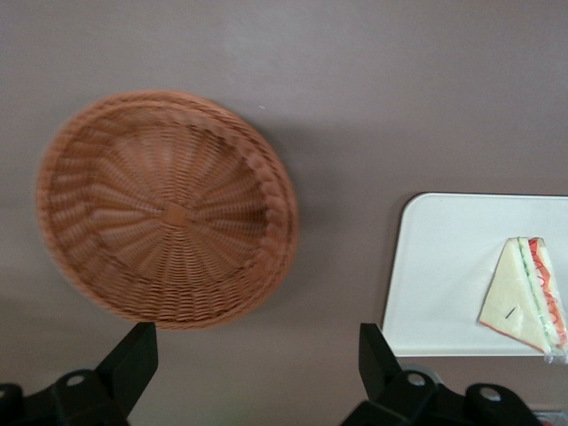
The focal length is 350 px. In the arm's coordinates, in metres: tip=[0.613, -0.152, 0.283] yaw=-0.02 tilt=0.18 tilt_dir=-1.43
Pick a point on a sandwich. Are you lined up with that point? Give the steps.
Sandwich: at (525, 294)
Going straight down, the gripper lands at: (267, 189)
Error right in the image: about 0.327 m
Error up in the image: about -0.138 m
Image right, in the arm's axes = (cos(yaw), sin(yaw)) = (cos(-0.02), sin(-0.02)) = (1.000, -0.020)
Image up, in the arm's axes = (-sin(yaw), cos(yaw)) = (0.020, 1.000)
Move = error right * image right + error up * image up = 0.327 * (1.000, -0.020) + (-0.138) * (0.020, 1.000) = (0.324, -0.145) m
Goal = tip + move = (0.613, -0.152) + (0.324, -0.145) = (0.937, -0.297) m
Distance to move = sqrt(0.324^2 + (-0.145)^2) = 0.355 m
Lined up (within 0.02 m)? 0.355 >= 0.02, so no
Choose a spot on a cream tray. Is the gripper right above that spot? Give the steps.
Cream tray: at (444, 284)
Going straight down, the gripper lands at: (267, 189)
Error right in the image: about 0.251 m
Error up in the image: about -0.158 m
Image right, in the arm's axes = (cos(yaw), sin(yaw)) = (cos(-0.02), sin(-0.02)) = (1.000, -0.020)
Image up, in the arm's axes = (-sin(yaw), cos(yaw)) = (0.020, 1.000)
Move = error right * image right + error up * image up = 0.251 * (1.000, -0.020) + (-0.158) * (0.020, 1.000) = (0.248, -0.163) m
Goal = tip + move = (0.613, -0.152) + (0.248, -0.163) = (0.861, -0.315) m
Distance to move = sqrt(0.248^2 + (-0.163)^2) = 0.297 m
Lined up (within 0.02 m)? 0.297 >= 0.02, so no
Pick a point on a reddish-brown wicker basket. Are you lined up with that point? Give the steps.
Reddish-brown wicker basket: at (169, 214)
Going straight down, the gripper lands at: (267, 189)
Error right in the image: about -0.124 m
Error up in the image: about -0.037 m
Image right, in the arm's axes = (cos(yaw), sin(yaw)) = (cos(-0.02), sin(-0.02)) = (1.000, -0.020)
Image up, in the arm's axes = (-sin(yaw), cos(yaw)) = (0.020, 1.000)
Move = error right * image right + error up * image up = -0.124 * (1.000, -0.020) + (-0.037) * (0.020, 1.000) = (-0.125, -0.035) m
Goal = tip + move = (0.613, -0.152) + (-0.125, -0.035) = (0.488, -0.187) m
Distance to move = sqrt((-0.125)^2 + (-0.035)^2) = 0.130 m
Lined up (within 0.02 m)? 0.130 >= 0.02, so no
